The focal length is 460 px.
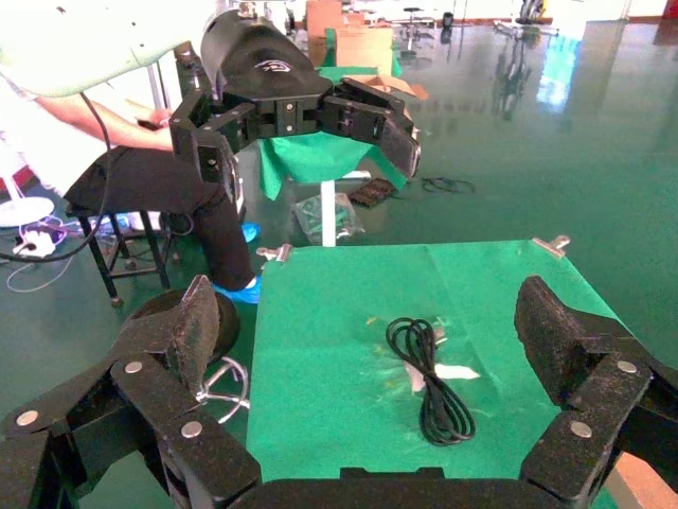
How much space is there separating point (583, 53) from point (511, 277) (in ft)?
17.157

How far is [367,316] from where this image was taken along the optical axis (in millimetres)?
769

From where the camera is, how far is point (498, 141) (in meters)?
3.113

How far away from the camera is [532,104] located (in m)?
3.726

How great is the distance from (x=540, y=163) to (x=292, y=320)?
253.6 centimetres

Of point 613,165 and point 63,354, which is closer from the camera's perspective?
point 63,354

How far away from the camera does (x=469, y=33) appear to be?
586.2 centimetres

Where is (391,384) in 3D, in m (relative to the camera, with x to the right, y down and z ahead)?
(0.074, 0.182, 0.647)

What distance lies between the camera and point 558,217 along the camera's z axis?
230.2 cm

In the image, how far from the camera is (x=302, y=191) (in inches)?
113.79

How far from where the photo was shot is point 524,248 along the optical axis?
3.090ft

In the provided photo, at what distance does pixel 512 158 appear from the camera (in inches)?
113.98

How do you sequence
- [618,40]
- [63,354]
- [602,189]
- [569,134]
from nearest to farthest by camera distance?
[63,354] → [602,189] → [569,134] → [618,40]

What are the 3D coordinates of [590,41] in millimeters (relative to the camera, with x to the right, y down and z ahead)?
(2971, -2509, 5464)

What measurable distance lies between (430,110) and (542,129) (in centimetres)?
85.2

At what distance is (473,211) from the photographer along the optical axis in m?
2.371

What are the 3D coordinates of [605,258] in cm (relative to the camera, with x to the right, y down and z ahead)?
(116.2, 1.6, 201.4)

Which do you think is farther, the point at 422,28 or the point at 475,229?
the point at 422,28

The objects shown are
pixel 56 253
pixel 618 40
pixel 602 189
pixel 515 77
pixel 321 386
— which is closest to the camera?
pixel 321 386

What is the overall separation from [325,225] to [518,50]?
4.229 m

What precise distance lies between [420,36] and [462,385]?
588.1cm

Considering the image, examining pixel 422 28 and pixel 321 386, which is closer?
pixel 321 386

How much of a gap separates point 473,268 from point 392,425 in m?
0.398
